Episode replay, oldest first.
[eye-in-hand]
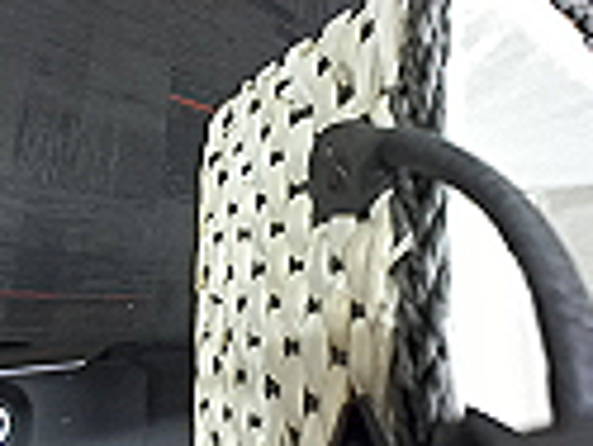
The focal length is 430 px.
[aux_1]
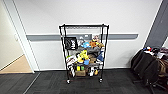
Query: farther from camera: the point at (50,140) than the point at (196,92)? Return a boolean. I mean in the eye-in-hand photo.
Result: false
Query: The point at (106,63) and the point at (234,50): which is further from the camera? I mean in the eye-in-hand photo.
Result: the point at (234,50)
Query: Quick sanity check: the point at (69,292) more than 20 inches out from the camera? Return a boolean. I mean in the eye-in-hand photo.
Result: true
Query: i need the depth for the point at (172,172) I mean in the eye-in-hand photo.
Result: 37.1 inches
